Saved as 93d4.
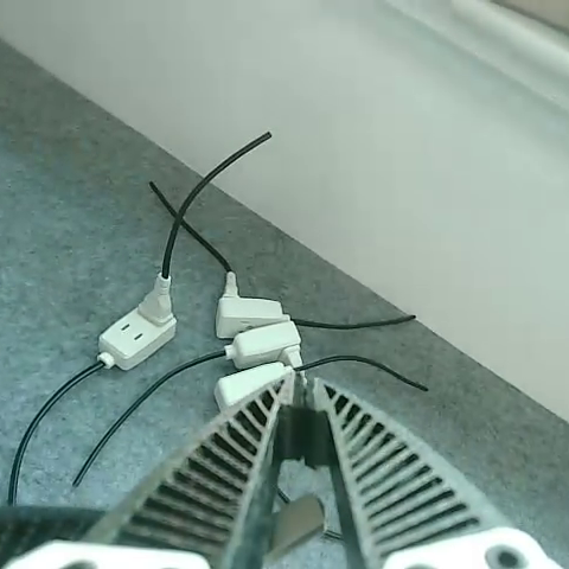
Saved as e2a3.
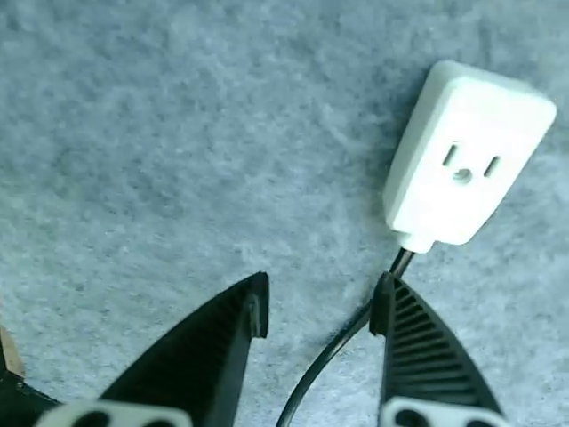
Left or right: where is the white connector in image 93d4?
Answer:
Left.
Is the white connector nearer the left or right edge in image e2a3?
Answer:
Right.
